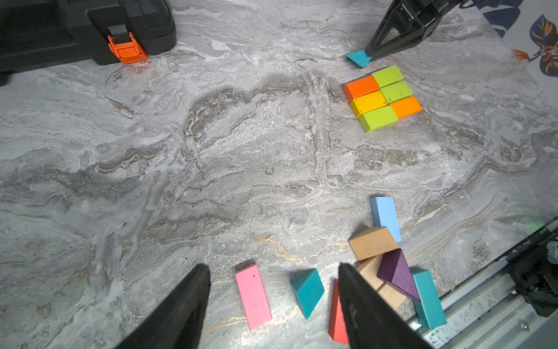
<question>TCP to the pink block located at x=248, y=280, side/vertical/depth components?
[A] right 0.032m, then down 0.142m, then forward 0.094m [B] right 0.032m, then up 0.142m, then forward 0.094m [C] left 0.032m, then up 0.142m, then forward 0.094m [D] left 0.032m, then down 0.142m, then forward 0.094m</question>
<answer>[D] left 0.032m, then down 0.142m, then forward 0.094m</answer>
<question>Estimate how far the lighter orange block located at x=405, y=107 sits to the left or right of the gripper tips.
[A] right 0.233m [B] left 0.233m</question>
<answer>[A] right 0.233m</answer>
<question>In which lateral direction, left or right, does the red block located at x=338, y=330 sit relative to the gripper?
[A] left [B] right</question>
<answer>[B] right</answer>
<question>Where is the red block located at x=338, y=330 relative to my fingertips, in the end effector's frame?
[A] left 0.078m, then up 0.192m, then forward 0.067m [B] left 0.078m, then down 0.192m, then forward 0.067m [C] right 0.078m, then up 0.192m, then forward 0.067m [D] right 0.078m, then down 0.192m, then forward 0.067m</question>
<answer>[D] right 0.078m, then down 0.192m, then forward 0.067m</answer>
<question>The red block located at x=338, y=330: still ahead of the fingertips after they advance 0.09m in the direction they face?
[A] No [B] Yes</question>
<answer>[A] No</answer>
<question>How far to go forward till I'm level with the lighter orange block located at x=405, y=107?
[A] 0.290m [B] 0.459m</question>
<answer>[A] 0.290m</answer>
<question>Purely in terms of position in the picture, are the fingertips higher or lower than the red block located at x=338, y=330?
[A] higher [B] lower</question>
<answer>[A] higher</answer>
